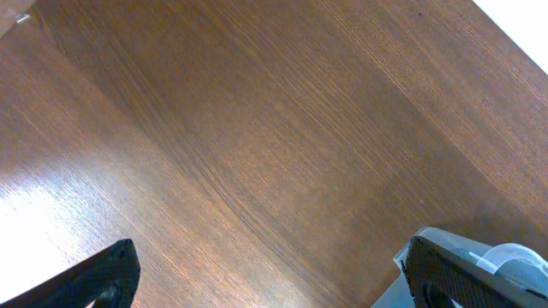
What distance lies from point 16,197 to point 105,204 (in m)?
0.121

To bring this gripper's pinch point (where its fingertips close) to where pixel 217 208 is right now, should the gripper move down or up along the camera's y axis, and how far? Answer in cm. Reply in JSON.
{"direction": "down", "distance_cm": 3.7}

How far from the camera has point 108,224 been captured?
1.214 ft

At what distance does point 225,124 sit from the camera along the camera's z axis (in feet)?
1.205

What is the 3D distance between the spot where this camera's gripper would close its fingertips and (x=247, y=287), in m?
0.314

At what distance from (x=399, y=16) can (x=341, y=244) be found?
311mm

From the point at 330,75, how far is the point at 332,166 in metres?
0.120

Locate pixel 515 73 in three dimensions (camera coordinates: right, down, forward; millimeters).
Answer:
(319, -108, 364)

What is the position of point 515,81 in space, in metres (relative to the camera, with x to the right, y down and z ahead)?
(0.318, -0.097, 0.364)

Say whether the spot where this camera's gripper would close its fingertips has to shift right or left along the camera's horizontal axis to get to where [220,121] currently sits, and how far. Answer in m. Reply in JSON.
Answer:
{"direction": "left", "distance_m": 0.071}

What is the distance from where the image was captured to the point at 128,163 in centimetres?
36.9

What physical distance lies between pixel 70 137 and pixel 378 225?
428 millimetres

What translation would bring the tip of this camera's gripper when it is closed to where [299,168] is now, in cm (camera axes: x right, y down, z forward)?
(3.3, -1.5, 27.2)

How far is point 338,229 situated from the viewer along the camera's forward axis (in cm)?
36.9

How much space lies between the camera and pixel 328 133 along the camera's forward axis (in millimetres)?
367

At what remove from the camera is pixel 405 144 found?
0.366 metres

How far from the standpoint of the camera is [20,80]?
1.205ft

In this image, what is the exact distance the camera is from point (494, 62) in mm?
364

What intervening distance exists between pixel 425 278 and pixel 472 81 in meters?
0.378

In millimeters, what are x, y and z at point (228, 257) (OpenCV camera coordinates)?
(-63, 138, 370)

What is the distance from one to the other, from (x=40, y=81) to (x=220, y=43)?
246 mm

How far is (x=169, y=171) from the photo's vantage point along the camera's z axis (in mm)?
369
